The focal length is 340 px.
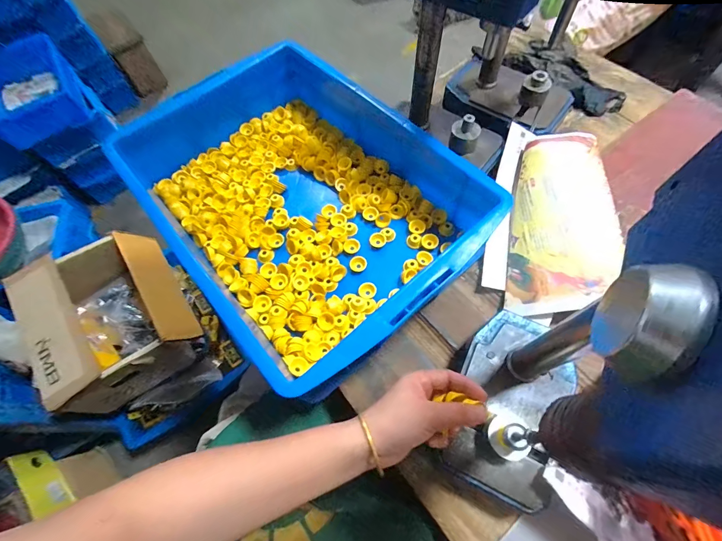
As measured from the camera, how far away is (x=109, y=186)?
128.9cm

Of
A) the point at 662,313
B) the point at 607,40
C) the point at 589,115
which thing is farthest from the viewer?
the point at 607,40

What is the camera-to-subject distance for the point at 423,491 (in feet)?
1.283

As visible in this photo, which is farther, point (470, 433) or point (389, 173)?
point (389, 173)

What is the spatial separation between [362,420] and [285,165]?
450 mm

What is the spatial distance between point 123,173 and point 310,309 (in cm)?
33.4

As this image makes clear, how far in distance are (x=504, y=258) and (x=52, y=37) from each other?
1.452 meters

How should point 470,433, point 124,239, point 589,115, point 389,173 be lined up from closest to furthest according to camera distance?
point 470,433
point 389,173
point 589,115
point 124,239

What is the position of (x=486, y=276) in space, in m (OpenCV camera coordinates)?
(0.179, 0.009, 0.489)

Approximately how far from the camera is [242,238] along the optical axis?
1.698 ft

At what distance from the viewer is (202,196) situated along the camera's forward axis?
0.567 m

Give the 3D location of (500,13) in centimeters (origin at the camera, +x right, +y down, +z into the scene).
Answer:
(15.5, -28.7, 38.1)

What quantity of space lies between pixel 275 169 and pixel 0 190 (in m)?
1.014

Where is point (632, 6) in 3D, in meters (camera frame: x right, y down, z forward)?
(0.933, -0.908, 1.174)

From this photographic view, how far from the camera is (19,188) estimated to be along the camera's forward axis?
3.507 feet

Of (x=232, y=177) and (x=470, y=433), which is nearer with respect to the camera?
(x=470, y=433)

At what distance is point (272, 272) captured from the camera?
50.3 cm

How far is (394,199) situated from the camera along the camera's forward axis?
54.0 cm

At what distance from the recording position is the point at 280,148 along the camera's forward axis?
60.6 centimetres

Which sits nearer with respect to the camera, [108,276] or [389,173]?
[389,173]

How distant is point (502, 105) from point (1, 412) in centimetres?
101.7

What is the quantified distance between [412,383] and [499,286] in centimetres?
22.9

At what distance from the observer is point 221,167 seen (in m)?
0.593
